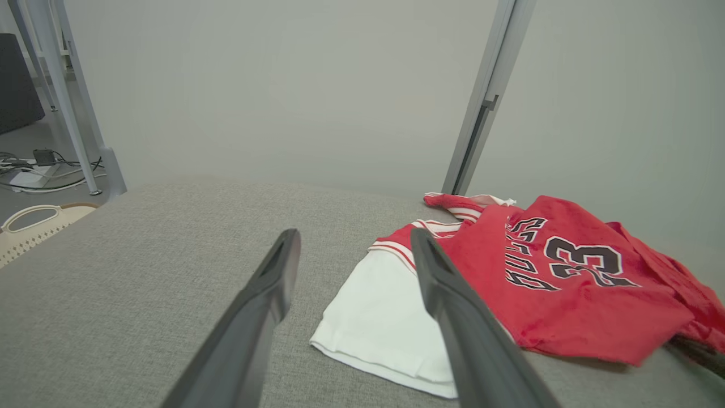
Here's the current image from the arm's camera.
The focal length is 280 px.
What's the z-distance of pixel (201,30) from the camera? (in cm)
Approximately 58.3cm.

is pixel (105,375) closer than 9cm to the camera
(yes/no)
No

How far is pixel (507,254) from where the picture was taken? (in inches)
About 12.5in from the camera.

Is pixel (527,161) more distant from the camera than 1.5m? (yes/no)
No

